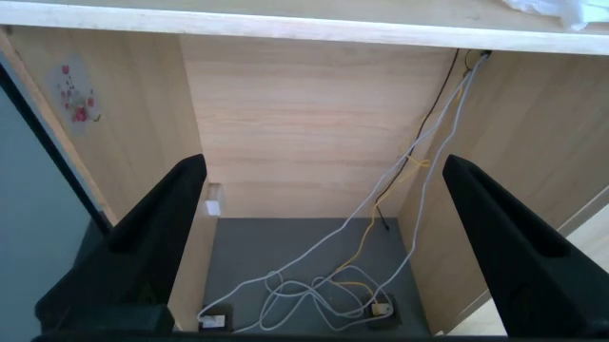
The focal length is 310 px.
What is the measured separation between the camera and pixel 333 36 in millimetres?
288

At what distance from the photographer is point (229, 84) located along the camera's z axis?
79.9 cm

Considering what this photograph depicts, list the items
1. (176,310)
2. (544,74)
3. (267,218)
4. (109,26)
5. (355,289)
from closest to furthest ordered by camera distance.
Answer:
(109,26), (544,74), (176,310), (355,289), (267,218)

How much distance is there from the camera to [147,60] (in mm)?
552

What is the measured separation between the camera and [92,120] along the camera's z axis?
40.5 centimetres

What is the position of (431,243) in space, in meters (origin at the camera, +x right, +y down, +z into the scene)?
(0.419, 0.205, 0.999)

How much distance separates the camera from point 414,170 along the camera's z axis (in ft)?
3.479

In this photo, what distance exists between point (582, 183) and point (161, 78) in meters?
0.788

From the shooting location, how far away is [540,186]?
606 mm

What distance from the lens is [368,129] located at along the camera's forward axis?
943 millimetres

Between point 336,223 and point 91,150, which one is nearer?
point 91,150

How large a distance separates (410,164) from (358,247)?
1.181ft

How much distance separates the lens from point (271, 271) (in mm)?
1090

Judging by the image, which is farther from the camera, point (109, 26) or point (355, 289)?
point (355, 289)

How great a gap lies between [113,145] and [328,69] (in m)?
0.536

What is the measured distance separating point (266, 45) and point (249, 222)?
2.219 ft

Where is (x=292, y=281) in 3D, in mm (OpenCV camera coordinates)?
(-30, 348, 1070)

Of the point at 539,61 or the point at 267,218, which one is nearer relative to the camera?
the point at 539,61

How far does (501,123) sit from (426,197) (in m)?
0.374

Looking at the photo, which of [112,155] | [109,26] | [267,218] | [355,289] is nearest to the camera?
[109,26]

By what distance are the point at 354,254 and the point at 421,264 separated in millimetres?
231

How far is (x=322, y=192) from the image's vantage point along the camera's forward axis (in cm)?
113.9

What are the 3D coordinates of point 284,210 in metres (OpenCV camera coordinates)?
(-0.066, 0.117, 1.200)
